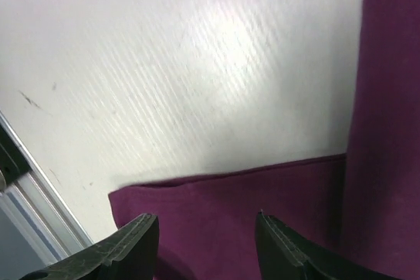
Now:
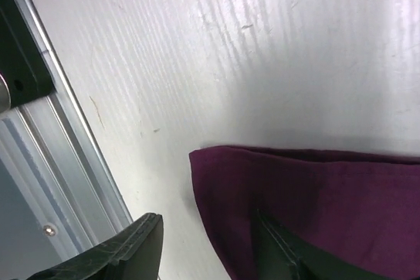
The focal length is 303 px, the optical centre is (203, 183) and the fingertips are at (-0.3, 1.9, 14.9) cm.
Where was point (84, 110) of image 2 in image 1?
[50, 179]
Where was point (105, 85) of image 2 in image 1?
[55, 160]
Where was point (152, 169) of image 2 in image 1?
[98, 210]
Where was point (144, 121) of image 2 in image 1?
[83, 178]
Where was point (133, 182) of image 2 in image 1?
[92, 223]
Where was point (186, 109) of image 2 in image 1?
[102, 167]
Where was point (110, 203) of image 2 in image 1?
[84, 241]
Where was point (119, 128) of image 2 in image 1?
[70, 186]
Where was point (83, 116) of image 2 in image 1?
[51, 182]
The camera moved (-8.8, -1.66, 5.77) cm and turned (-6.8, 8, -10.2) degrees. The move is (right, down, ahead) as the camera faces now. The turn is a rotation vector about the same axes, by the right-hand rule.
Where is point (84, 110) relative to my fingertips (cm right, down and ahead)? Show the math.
Same point in image 1: (50, 179)
Lens distortion: small
With the camera's turn undone = (50, 179) rotated by (6.8, -8, 10.2) degrees = (-3, 107)
Parallax in x = -3 - 84 = -87 px
Pixels from centre = -3 - 203 = -206 px
Depth = (focal length * move right - pixels from centre * move ahead) / parallax = (303 * (-8.8) - (-206) * 5.77) / (-87) = (-2666.4 - (-1188.62)) / (-87) = -1477.78 / (-87) = 17.0 cm
Right of the camera = (x - centre x) * depth / focal length = (84 - 203) * 17.0 / 303 = -6.7 cm
Down from the camera = (y - centre y) * depth / focal length = (110 - 183) * 17.0 / 303 = -4.1 cm
Offset = (right, down, depth) - fingertips = (-6.7, -4.1, 17.0) - (-0.3, 1.9, 14.9) = (-6.4, -6.0, 2.1) cm
Between the fingers? no
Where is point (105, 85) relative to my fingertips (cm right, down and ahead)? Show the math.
Same point in image 1: (55, 160)
Lens distortion: small
With the camera's turn undone = (55, 160) rotated by (6.8, -8, 10.2) degrees = (5, 87)
Parallax in x = 5 - 105 = -100 px
Pixels from centre = 5 - 203 = -198 px
Depth = (focal length * move right - pixels from centre * move ahead) / parallax = (303 * (-8.8) - (-198) * 5.77) / (-100) = (-2666.4 - (-1142.46)) / (-100) = -1523.94 / (-100) = 15.2 cm
Right of the camera = (x - centre x) * depth / focal length = (105 - 203) * 15.2 / 303 = -4.9 cm
Down from the camera = (y - centre y) * depth / focal length = (85 - 183) * 15.2 / 303 = -4.9 cm
Offset = (right, down, depth) - fingertips = (-4.9, -4.9, 15.2) - (-0.3, 1.9, 14.9) = (-4.6, -6.8, 0.3) cm
Between the fingers? no
